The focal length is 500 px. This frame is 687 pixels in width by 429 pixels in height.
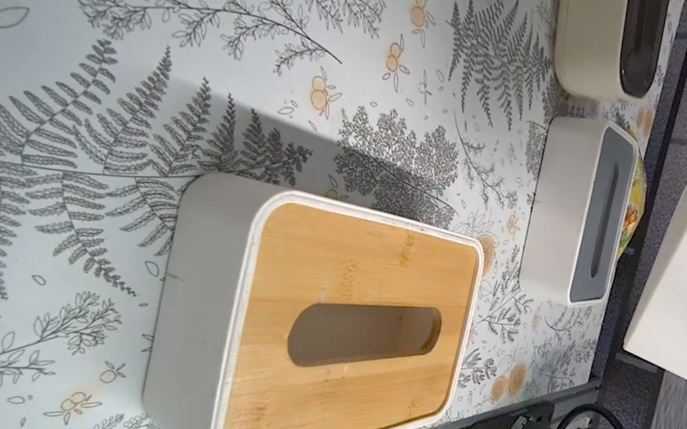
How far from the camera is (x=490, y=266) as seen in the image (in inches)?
17.97

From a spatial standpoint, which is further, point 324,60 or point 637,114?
point 637,114

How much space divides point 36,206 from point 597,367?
0.785 meters

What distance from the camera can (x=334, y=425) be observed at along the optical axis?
268 millimetres

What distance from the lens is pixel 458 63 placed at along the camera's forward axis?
1.233ft

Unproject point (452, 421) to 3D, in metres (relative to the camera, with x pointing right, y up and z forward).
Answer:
(0.103, -0.187, 0.454)

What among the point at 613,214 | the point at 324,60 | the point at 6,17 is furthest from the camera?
the point at 613,214

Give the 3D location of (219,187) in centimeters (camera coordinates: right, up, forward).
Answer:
(-5.0, 0.9, 25.1)

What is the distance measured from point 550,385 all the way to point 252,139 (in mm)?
507

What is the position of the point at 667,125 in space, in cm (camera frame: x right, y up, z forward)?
(53.9, 14.7, 74.5)

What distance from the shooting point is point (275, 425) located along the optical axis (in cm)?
24.2

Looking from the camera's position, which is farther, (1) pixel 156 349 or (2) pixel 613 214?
(2) pixel 613 214

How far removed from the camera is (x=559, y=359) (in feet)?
1.984

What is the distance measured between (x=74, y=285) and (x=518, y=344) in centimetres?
42.0

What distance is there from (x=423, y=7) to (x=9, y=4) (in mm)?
214

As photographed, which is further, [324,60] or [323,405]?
[324,60]

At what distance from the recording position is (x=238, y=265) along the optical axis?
0.726 feet

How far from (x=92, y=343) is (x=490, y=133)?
0.306 m

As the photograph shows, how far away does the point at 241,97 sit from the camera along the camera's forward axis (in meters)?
0.276

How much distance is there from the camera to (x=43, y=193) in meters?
0.233

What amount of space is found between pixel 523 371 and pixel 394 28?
387 millimetres

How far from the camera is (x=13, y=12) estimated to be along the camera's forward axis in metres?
0.222

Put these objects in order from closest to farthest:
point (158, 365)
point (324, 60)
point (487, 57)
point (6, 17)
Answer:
point (6, 17) → point (158, 365) → point (324, 60) → point (487, 57)
